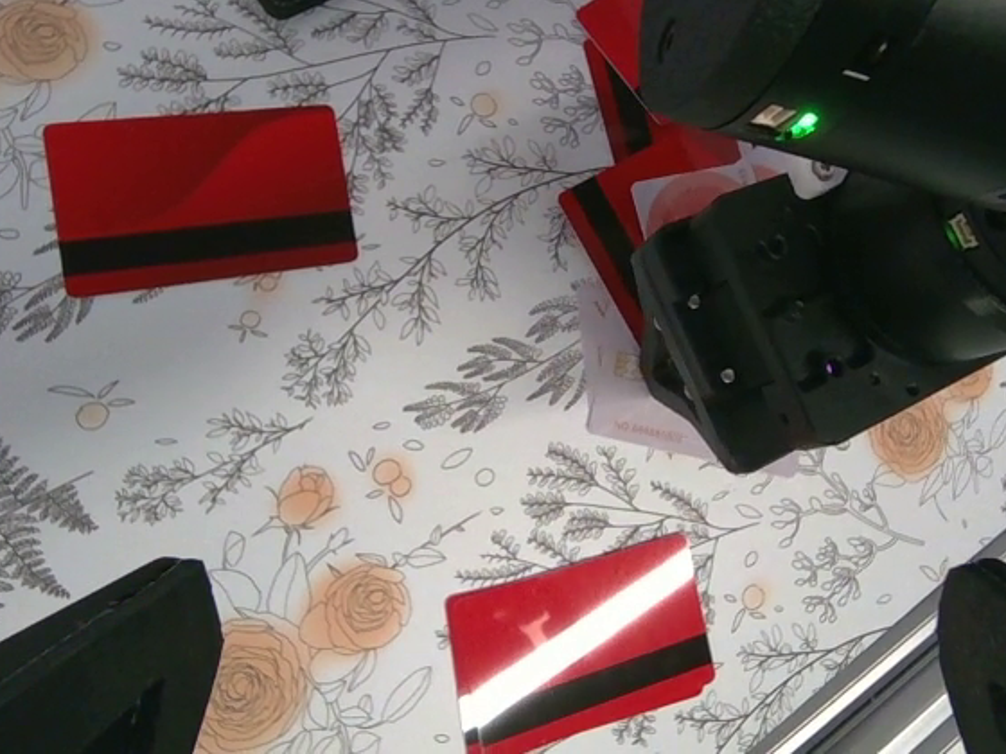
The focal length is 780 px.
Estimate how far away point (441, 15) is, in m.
0.275
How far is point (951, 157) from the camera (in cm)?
10.9
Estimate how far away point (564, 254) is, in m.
0.278
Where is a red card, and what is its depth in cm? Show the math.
Location: (200, 196)
Endpoints: (190, 114), (211, 278)
Apparent span = √((211 − 190)² + (278 − 114)²) = 165 px
True span ≈ 5.3 cm
Distance from the camera = focal length × true span / apparent span = 780 × 5.3 / 165 = 25.1 cm
